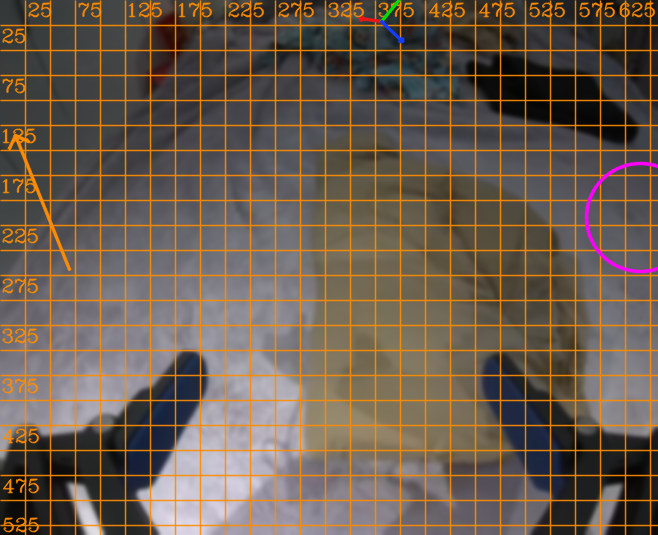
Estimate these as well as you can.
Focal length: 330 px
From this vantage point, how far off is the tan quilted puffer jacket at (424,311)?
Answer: ~258 mm
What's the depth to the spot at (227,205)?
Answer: ~463 mm
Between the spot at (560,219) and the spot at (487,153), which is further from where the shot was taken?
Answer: the spot at (487,153)
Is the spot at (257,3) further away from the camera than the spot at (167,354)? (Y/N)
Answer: Y
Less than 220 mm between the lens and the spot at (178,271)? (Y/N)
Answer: N
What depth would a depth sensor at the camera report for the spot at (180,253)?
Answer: ~430 mm
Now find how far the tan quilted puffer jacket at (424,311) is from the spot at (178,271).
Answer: ~323 mm
